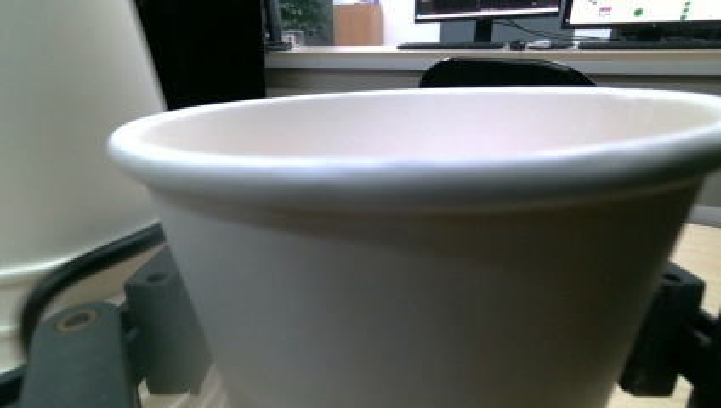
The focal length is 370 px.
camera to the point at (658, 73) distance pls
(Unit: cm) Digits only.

114.5

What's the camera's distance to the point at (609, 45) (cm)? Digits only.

131.0

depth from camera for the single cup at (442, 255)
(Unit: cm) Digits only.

4.1

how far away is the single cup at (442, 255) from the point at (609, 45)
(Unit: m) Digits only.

1.648

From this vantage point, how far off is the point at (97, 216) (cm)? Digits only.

10.5

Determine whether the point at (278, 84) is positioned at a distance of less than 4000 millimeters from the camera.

Yep.

